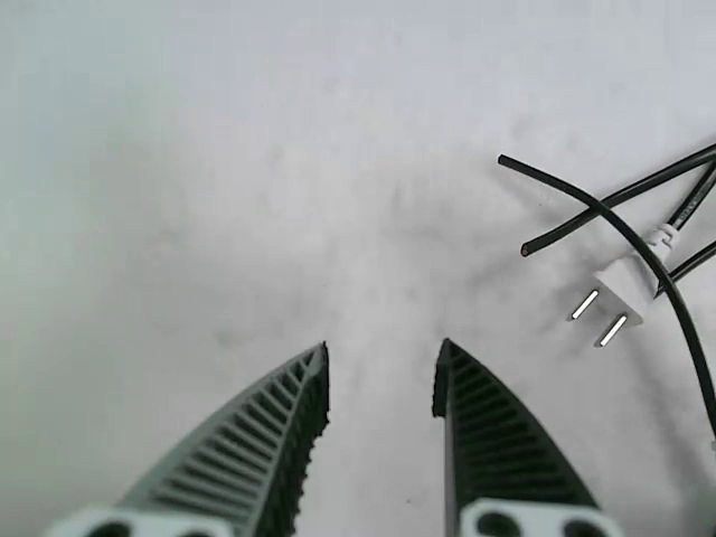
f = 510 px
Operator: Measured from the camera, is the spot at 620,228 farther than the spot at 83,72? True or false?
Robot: False
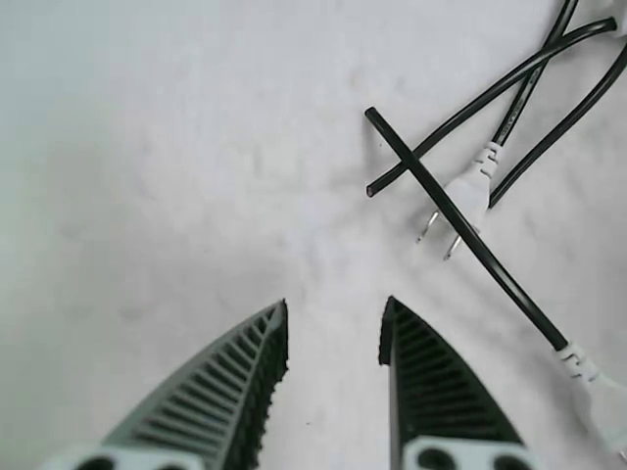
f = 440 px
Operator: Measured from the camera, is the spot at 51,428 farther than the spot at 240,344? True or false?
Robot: True
